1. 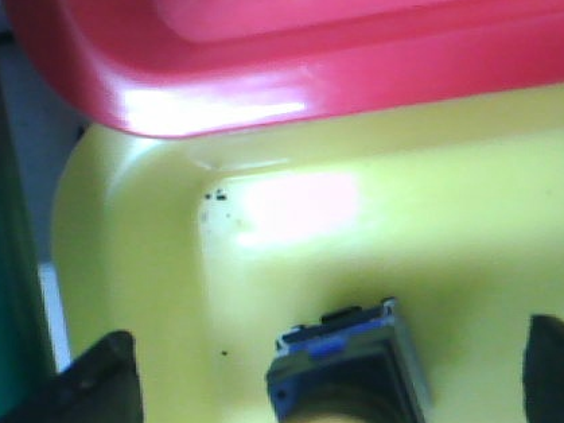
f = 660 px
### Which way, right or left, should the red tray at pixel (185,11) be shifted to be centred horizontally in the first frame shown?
Right.

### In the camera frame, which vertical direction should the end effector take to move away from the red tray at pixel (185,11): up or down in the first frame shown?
Down.

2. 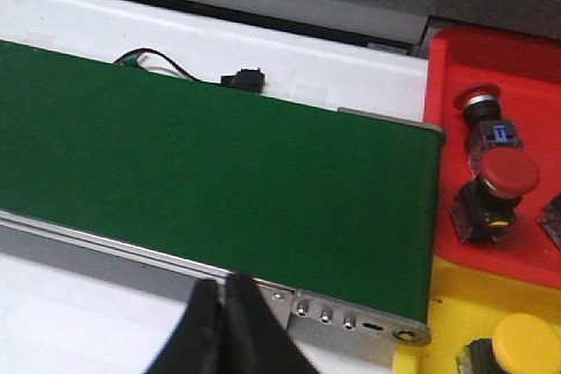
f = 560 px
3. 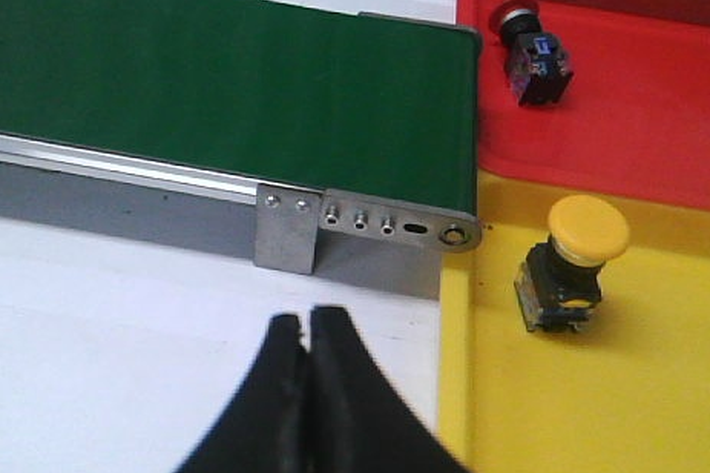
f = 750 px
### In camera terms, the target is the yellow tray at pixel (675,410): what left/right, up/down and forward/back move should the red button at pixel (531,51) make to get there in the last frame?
Right: 3.0cm, then down: 19.8cm, then back: 13.4cm.

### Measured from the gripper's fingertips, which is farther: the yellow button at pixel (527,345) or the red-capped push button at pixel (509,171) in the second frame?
The red-capped push button.

